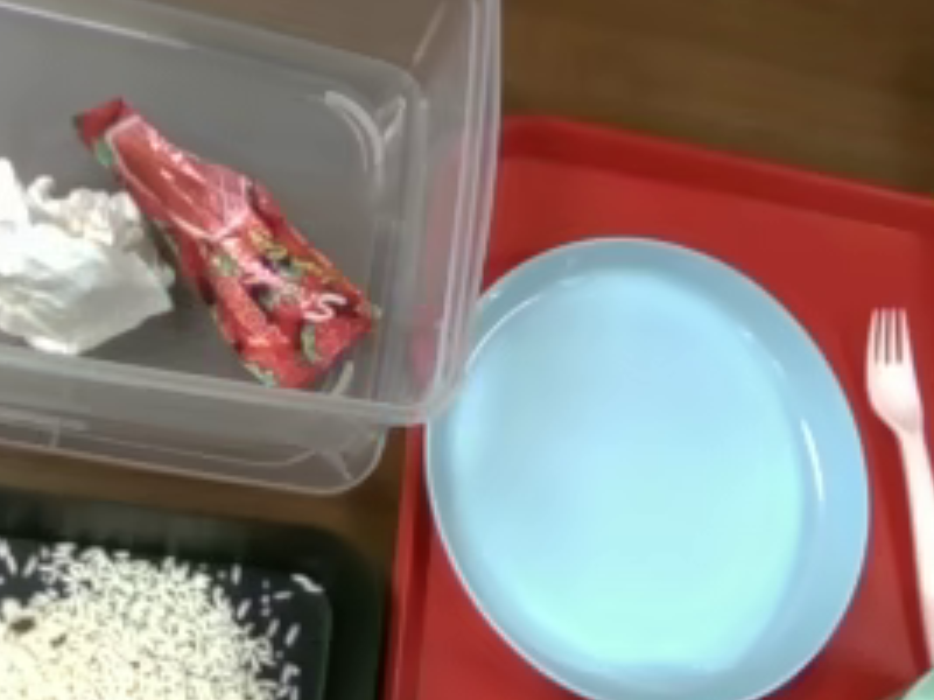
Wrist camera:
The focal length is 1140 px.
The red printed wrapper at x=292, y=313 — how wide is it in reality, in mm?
About 43 mm.
